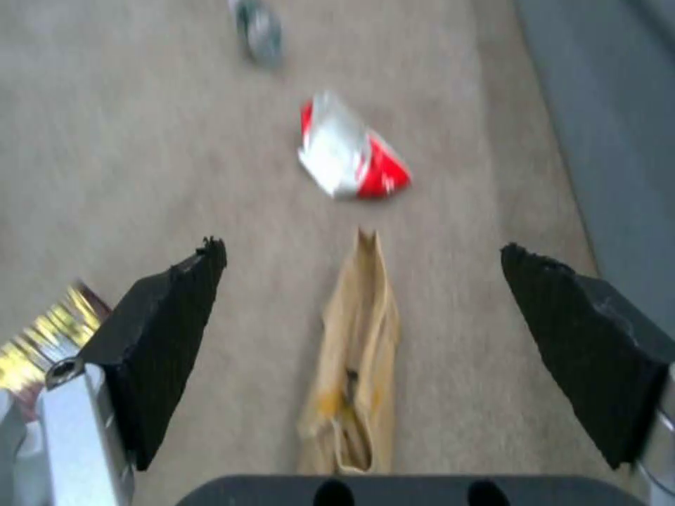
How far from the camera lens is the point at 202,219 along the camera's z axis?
0.387 m

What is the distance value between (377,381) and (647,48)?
1.370ft

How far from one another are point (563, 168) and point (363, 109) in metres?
0.329

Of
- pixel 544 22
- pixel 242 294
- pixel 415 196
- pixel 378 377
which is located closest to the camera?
pixel 378 377

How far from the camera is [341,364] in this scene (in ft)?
0.873

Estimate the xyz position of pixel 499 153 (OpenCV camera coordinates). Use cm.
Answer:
(25.7, -12.1, 54.3)

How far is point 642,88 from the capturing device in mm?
382

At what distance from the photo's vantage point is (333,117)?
443mm

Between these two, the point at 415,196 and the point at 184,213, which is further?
the point at 415,196

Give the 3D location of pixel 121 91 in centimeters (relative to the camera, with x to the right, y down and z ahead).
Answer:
(-30.5, -17.3, 47.8)

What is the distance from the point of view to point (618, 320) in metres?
0.078

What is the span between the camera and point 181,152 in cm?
43.5

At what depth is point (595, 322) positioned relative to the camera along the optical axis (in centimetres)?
8.2

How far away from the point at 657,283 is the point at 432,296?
0.684 feet

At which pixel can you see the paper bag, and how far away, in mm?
(355, 351), 280 mm

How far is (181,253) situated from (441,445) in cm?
29.8

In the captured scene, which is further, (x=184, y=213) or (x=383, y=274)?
(x=184, y=213)

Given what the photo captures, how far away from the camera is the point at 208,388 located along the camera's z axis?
0.294 meters
